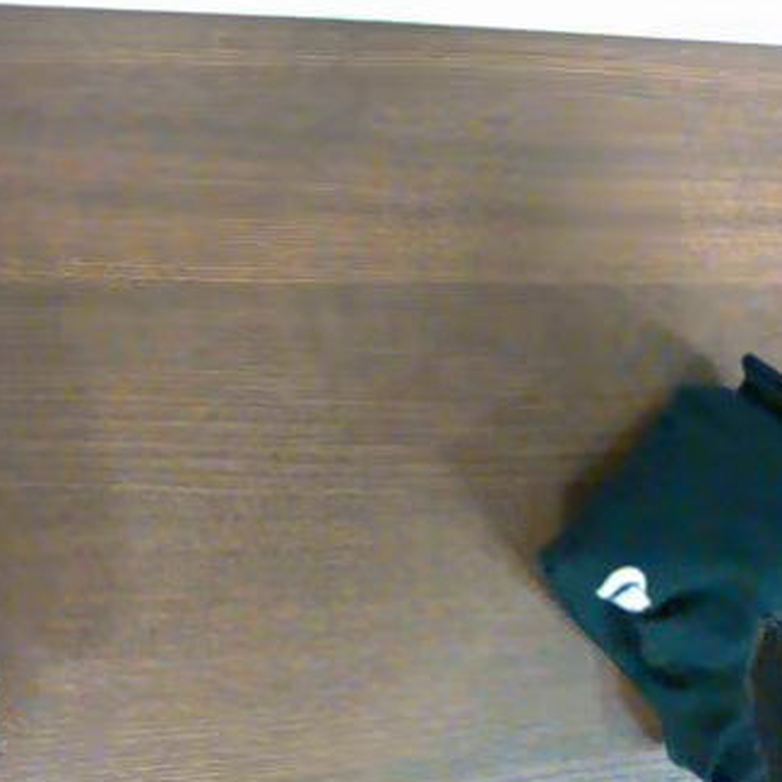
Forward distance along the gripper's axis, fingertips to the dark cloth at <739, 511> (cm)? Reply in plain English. Around 21.3 cm to go.
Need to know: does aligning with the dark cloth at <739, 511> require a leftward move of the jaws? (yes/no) No.
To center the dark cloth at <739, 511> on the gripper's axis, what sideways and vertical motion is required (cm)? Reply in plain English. Go 16.1 cm to the right and 13.0 cm down.
